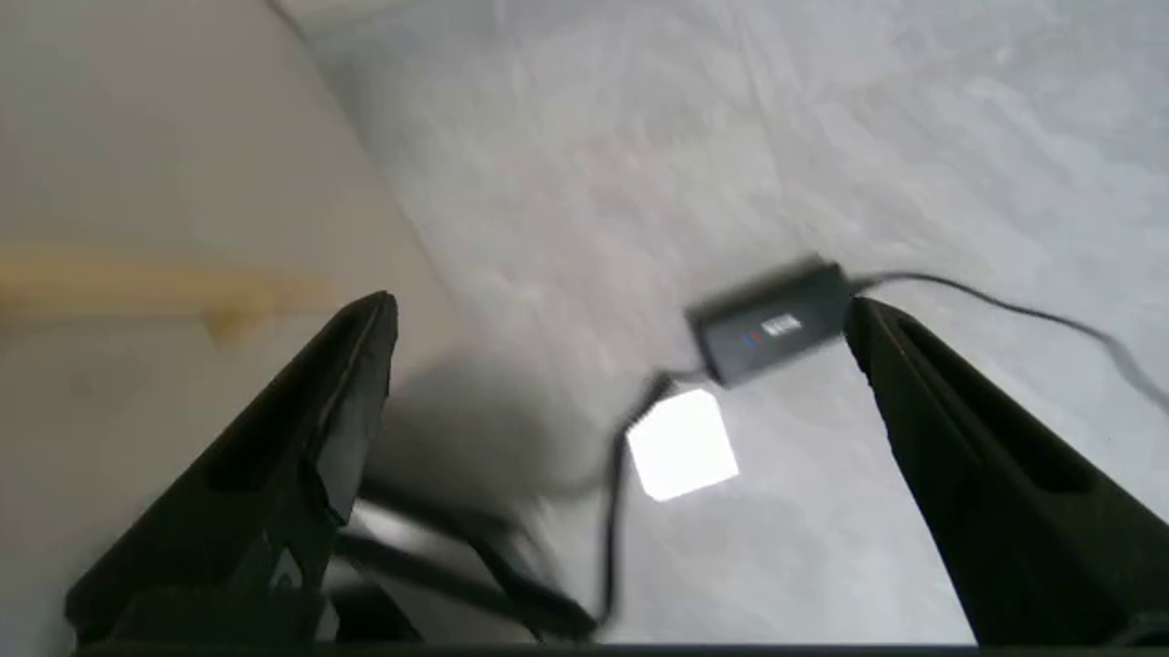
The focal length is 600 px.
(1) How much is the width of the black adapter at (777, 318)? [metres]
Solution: About 0.105 m, judging by the image.
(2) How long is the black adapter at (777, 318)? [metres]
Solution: 0.207 m or so.
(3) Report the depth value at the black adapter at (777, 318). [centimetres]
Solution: Depth: 73.3 cm.
